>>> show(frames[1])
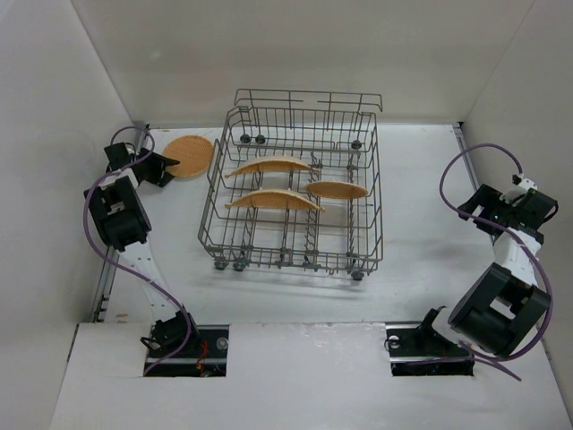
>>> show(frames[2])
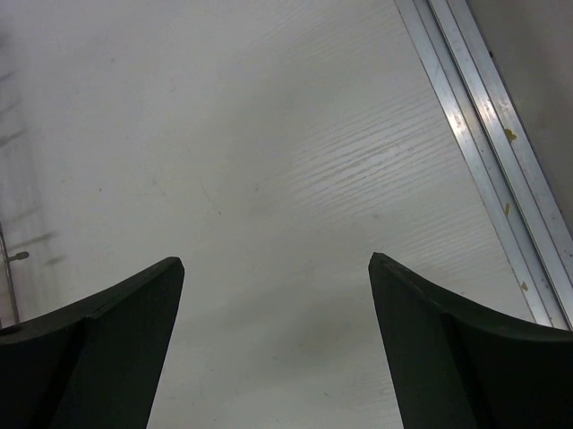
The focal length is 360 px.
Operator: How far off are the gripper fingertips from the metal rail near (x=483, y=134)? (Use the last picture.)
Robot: 188 mm
